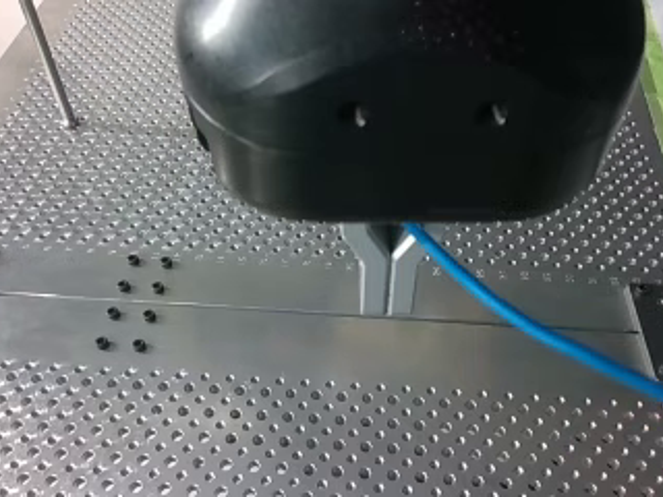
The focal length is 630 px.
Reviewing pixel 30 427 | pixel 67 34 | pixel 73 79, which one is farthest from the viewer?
pixel 67 34

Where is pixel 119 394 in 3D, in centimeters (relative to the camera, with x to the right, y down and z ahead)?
(-16.4, 11.3, 48.8)

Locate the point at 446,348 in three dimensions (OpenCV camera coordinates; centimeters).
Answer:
(9.5, 8.3, 51.8)

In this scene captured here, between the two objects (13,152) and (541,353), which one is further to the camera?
(13,152)

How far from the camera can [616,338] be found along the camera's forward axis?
20.68 inches

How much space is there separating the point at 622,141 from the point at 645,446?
0.37 metres

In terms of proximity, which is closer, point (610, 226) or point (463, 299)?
point (463, 299)

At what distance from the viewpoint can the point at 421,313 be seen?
541 mm

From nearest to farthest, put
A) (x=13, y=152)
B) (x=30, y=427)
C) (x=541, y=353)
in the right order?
(x=30, y=427) < (x=541, y=353) < (x=13, y=152)

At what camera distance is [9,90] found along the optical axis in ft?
2.48

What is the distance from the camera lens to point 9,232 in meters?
0.60

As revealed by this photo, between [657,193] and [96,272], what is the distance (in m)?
0.56

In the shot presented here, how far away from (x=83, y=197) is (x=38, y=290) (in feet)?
0.39

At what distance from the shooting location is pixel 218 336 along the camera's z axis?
0.52 metres

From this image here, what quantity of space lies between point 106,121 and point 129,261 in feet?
0.73

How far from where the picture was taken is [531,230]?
609 millimetres

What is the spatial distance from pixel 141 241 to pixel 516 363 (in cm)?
35.5

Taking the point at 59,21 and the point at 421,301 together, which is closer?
the point at 421,301

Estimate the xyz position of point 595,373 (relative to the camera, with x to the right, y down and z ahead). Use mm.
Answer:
(213, 101, 502)

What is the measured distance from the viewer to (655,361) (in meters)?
0.51

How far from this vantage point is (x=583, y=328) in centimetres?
53.3

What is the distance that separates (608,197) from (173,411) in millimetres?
468

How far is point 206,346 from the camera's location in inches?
20.37
